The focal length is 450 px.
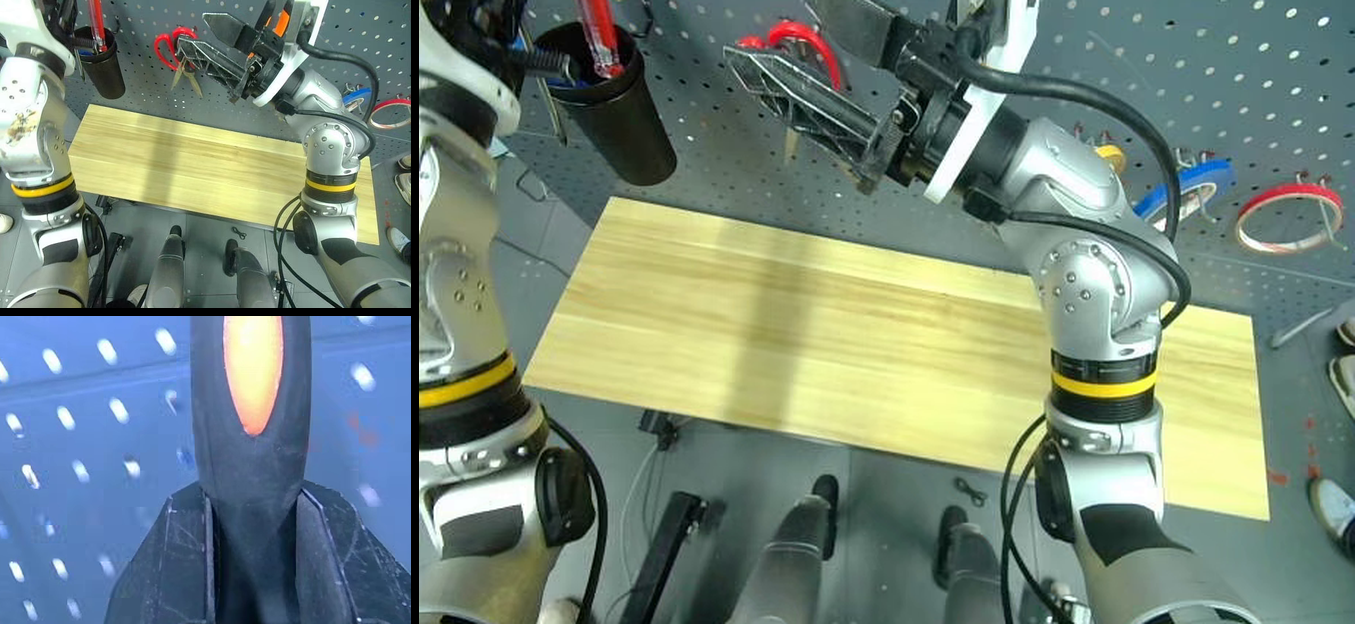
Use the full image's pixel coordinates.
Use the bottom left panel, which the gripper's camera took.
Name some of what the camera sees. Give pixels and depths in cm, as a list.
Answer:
- screwdriver (248, 415): 8.0 cm

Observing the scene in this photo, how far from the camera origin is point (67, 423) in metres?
0.189

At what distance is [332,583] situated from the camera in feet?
0.216

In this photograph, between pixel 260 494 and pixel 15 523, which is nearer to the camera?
pixel 260 494

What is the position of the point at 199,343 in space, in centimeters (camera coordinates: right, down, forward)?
(-0.1, -2.4, 8.4)

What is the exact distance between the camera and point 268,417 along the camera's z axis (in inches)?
3.14

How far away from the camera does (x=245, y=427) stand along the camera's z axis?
8.0 centimetres

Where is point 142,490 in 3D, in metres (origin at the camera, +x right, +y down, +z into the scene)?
(-0.027, 0.009, 0.193)

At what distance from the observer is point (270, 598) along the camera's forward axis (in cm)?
8.5

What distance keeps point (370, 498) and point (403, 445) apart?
2.5cm

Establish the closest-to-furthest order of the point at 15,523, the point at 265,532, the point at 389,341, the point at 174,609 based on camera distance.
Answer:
1. the point at 174,609
2. the point at 265,532
3. the point at 389,341
4. the point at 15,523

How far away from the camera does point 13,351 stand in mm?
183

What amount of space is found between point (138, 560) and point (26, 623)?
0.187 m

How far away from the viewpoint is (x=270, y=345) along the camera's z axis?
79 millimetres

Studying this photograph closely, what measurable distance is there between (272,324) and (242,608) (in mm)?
53

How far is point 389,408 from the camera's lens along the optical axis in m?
0.170

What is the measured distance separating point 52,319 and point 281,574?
14.2cm
